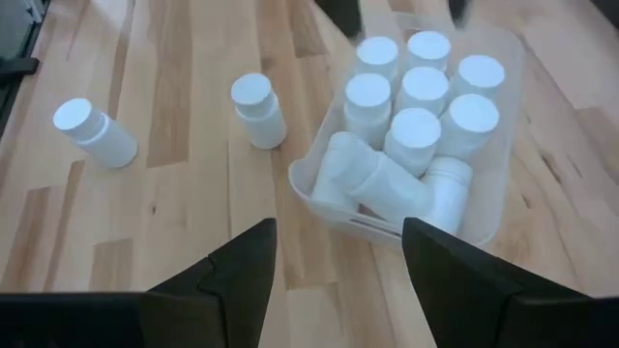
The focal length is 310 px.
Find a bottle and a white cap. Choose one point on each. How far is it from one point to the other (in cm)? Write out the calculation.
Bottle: pixel (98, 134), depth ≈ 29.2 cm
White cap: pixel (78, 119), depth ≈ 27.7 cm
Difference in the image plane ≈ 1.4 cm
Depth difference = 29.2 − 27.7 = 1.5 cm
Total distance = √(difference in the image plane² + depth difference²) = √(1.4² + 1.5²) = 2.1 cm
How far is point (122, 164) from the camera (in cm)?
33.0
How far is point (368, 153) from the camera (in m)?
0.225
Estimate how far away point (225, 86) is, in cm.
37.1
